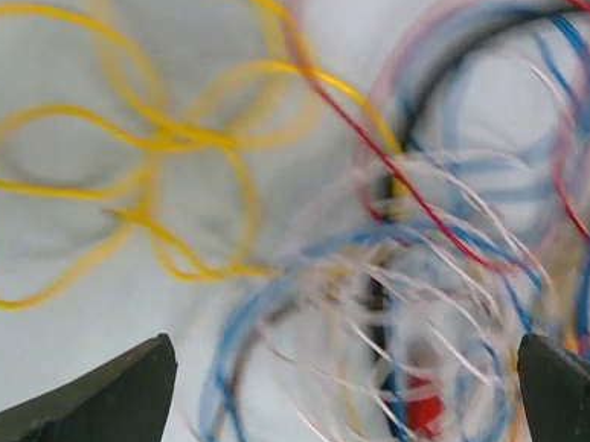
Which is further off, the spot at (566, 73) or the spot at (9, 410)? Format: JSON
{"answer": "spot at (566, 73)"}

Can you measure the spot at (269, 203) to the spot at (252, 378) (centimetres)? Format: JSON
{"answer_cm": 6.7}

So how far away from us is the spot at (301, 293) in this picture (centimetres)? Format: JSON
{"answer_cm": 22.4}

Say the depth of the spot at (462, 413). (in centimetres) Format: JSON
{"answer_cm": 24.2}

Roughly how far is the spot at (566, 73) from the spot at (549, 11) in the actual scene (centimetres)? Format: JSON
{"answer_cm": 2.4}

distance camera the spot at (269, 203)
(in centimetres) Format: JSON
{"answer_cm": 21.7}

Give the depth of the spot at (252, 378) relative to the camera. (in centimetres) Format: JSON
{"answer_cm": 22.6}

